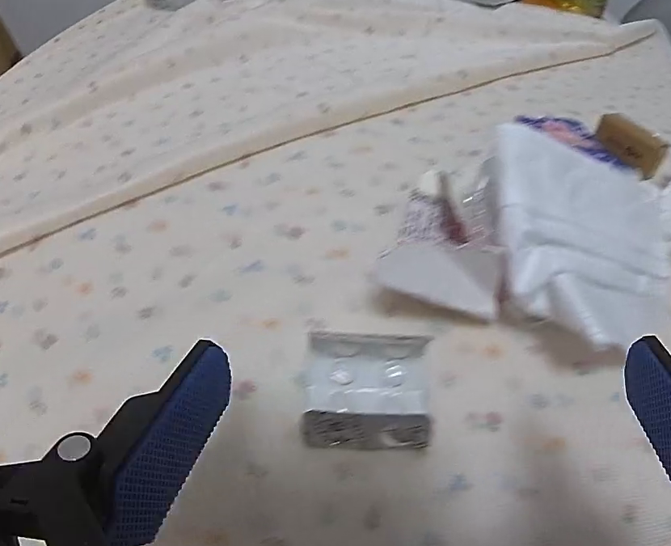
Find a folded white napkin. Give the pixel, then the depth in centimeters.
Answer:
(580, 219), 18.5 centimeters

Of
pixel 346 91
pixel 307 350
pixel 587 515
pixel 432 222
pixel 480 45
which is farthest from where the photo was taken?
pixel 480 45

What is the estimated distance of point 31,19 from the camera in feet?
3.679

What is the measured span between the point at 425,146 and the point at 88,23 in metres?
0.391

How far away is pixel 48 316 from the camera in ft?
0.630

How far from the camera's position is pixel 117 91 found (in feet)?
1.025

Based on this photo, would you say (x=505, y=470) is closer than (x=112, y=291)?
Yes

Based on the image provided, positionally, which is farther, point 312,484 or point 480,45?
point 480,45

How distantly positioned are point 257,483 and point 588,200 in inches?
6.78

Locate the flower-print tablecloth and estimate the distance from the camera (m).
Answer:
(103,252), 0.220 m

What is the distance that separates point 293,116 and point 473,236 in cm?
14.1

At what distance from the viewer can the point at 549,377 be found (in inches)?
7.14

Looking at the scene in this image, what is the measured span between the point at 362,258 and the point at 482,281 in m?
0.062

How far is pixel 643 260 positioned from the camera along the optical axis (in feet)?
0.627

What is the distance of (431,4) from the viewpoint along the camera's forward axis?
1.615 feet

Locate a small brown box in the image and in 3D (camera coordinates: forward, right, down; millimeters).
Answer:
(630,142), at (265, 185, -79)

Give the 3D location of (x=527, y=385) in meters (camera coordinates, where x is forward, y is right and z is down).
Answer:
(0.179, 0.072, 0.045)

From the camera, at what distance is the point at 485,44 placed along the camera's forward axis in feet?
1.355

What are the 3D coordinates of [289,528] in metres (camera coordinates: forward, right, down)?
(0.143, -0.017, 0.081)

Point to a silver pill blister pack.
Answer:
(365,389)

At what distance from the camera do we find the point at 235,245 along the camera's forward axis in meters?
0.227
